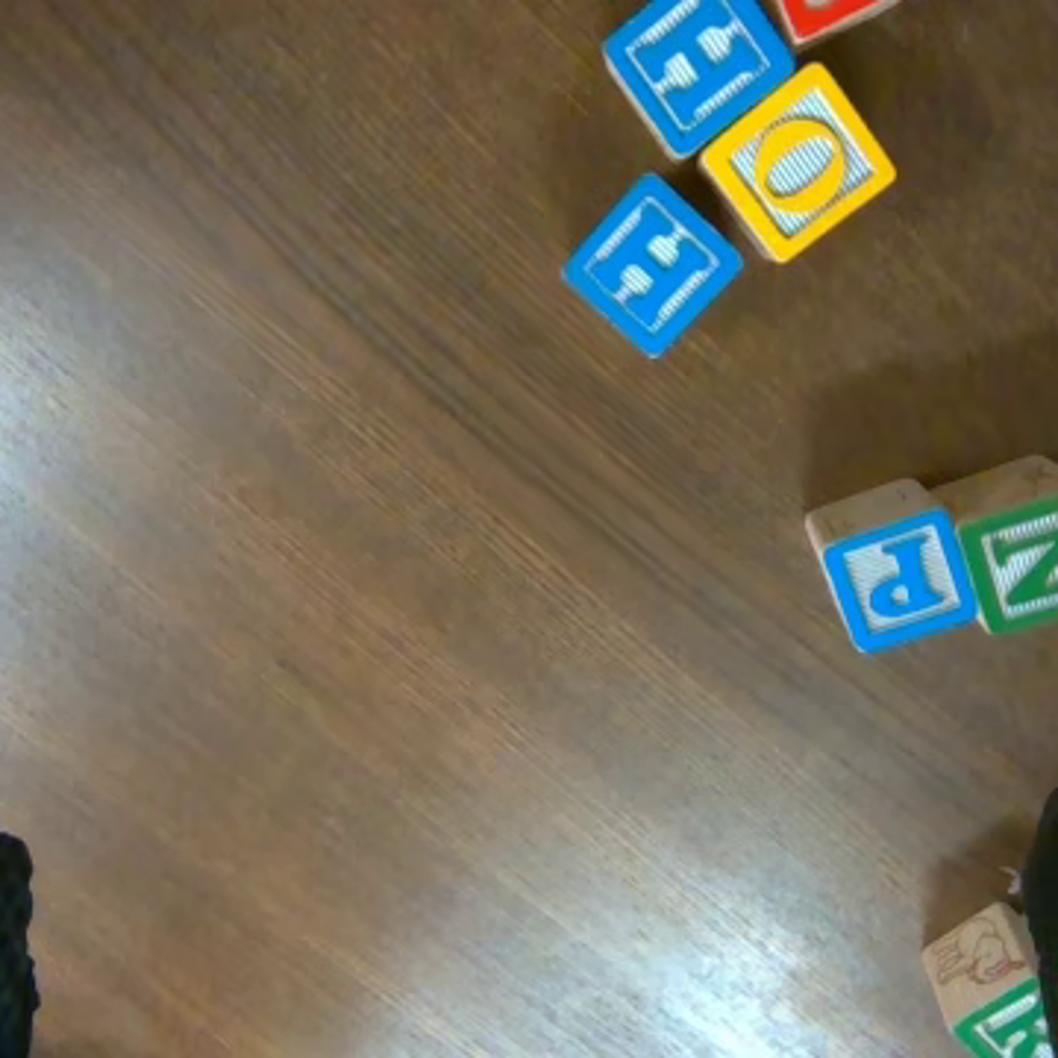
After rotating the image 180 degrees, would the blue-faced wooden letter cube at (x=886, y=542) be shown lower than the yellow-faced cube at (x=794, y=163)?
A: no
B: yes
A: no
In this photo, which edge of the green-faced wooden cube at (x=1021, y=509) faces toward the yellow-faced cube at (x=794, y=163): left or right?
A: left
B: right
A: left
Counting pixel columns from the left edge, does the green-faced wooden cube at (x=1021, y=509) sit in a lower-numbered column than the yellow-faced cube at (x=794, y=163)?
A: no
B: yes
A: no
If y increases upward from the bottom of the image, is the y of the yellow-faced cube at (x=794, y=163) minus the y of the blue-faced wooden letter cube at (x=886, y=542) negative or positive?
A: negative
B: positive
B: positive
